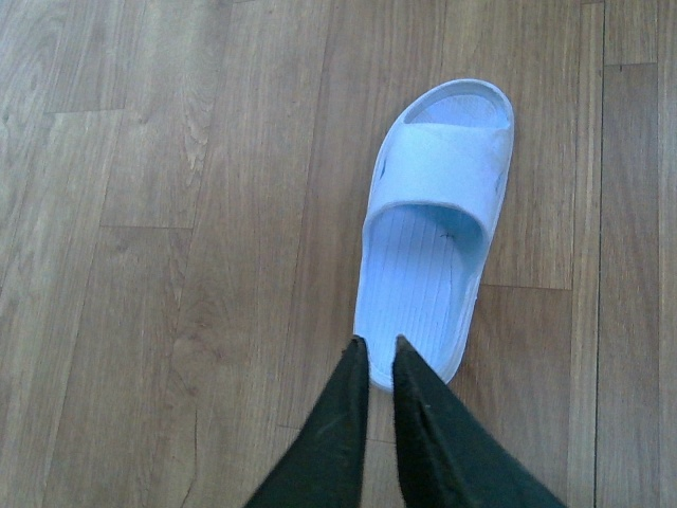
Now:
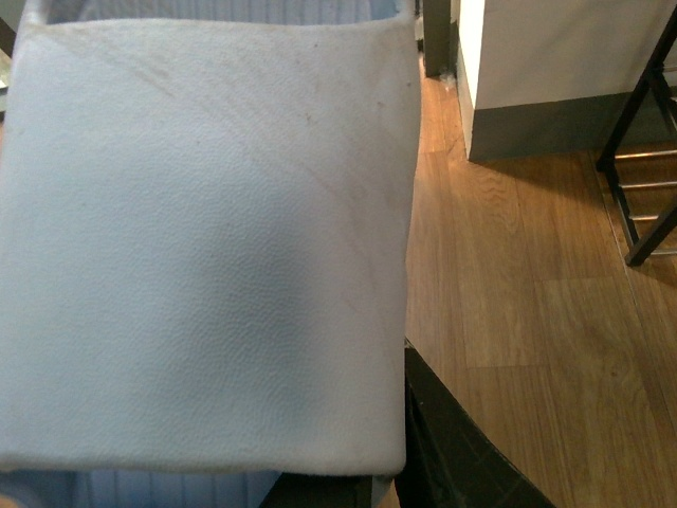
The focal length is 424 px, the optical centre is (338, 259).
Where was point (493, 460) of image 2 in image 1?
on the gripper
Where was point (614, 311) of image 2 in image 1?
out of view
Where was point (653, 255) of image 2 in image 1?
out of view
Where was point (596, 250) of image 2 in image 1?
out of view
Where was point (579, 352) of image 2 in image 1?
out of view
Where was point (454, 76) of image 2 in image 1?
out of view
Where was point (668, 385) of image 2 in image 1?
out of view
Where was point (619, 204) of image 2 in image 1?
out of view
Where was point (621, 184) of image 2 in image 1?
out of view
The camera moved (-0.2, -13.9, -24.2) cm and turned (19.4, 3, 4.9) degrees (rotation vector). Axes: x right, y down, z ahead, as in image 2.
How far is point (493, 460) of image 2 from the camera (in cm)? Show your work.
In image 1: it moves with the camera, so can't triangulate
Depth ~ 6.3 cm
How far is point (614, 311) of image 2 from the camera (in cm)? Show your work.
In image 1: out of view, so can't triangulate
Depth ~ 56.1 cm
